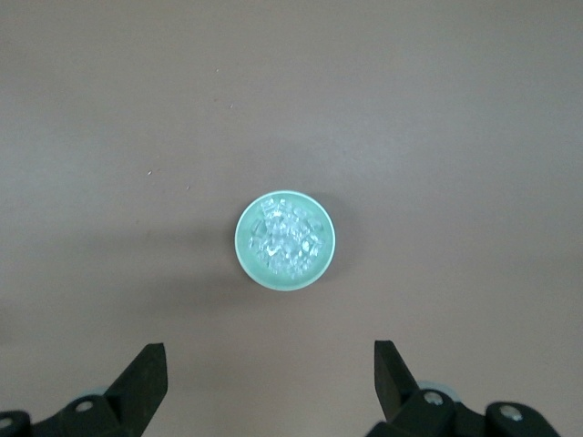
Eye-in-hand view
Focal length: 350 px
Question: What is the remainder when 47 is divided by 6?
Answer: 5

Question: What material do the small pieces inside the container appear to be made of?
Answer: They appear to be made of clear plastic or glass.

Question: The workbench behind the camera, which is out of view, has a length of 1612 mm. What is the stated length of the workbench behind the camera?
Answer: 1612 mm

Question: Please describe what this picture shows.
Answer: The picture shows a small mint-green bowl filled with clear, shiny pieces on a plain greyish surface, with two black gripper fingers at the bottom edge.

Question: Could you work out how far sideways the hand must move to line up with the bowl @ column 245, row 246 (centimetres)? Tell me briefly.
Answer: My estimate is 5.2 centimeters left.

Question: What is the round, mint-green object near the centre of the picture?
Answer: A small bowl

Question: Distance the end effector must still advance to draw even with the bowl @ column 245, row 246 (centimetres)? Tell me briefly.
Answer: It's 32.3 centimeters.

